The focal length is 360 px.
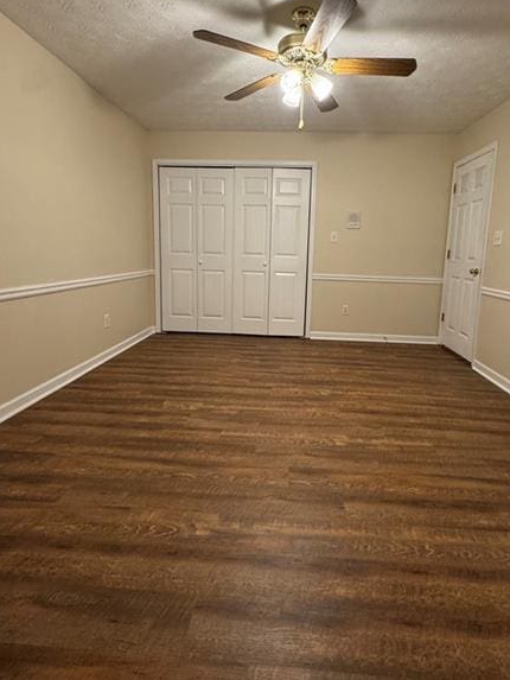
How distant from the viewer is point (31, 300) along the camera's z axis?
251 cm

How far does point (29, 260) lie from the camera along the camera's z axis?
2.44 m

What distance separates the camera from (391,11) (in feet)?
5.67

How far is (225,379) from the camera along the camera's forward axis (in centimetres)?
305

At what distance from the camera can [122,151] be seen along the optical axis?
350 cm

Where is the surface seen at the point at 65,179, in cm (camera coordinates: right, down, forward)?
(-143, -124, 270)

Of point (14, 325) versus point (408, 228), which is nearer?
point (14, 325)

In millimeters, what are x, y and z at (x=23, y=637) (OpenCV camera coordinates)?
(-643, 823, 1129)

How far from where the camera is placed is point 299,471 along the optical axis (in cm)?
184

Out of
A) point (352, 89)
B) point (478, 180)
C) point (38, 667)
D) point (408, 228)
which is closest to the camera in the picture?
point (38, 667)

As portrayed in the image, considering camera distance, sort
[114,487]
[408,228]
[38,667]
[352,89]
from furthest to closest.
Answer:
[408,228], [352,89], [114,487], [38,667]

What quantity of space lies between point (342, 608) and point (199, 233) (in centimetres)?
379

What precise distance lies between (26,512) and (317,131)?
13.1 ft

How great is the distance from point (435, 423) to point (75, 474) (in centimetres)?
210

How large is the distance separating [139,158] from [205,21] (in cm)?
223

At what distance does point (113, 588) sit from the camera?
1.27 meters

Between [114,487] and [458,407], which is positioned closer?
[114,487]

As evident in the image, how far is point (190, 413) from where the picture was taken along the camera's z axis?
245cm

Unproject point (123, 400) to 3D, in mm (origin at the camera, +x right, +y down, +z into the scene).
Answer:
(-915, 407, 2640)

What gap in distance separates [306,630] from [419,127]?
13.7ft

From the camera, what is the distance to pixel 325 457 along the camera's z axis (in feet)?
6.41

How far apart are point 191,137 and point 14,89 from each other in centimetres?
206

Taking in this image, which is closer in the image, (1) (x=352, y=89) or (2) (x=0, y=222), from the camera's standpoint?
(2) (x=0, y=222)
